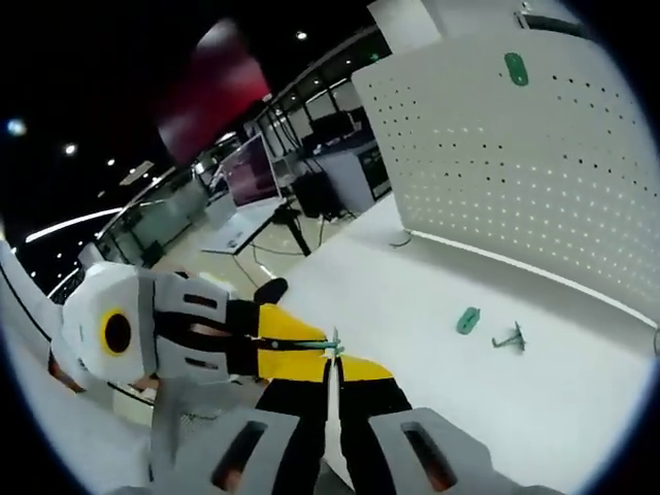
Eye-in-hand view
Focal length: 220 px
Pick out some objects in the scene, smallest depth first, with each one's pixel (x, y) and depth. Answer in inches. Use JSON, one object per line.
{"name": "computer monitor", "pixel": [248, 172], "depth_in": 28.5}
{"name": "computer monitor", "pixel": [330, 127], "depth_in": 101.5}
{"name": "computer monitor", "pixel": [359, 116], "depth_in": 133.3}

